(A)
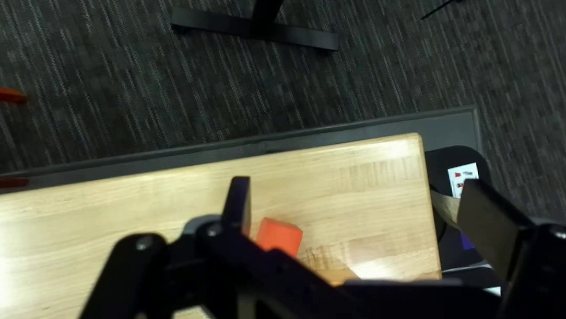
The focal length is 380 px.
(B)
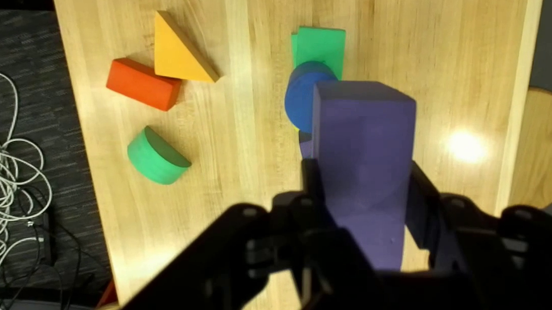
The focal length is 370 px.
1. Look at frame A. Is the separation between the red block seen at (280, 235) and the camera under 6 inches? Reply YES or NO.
NO
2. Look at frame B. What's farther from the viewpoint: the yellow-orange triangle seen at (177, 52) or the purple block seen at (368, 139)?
The yellow-orange triangle
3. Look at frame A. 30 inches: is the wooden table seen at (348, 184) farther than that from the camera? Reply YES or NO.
NO
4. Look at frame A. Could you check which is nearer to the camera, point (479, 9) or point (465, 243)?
Point (465, 243)
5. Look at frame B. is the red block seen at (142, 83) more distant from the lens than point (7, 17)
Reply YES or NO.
NO
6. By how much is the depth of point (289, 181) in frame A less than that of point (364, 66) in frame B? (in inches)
2.6 inches
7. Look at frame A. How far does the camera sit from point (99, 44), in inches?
Approximately 51.2 inches
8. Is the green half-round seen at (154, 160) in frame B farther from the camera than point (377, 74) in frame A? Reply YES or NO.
NO
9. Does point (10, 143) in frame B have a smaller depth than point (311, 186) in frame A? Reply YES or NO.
NO
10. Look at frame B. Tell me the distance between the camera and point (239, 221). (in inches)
Approximately 4.5 inches
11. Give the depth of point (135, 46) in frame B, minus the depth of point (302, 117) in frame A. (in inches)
-38.0 inches
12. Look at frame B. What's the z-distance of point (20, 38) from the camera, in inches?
Approximately 49.5 inches
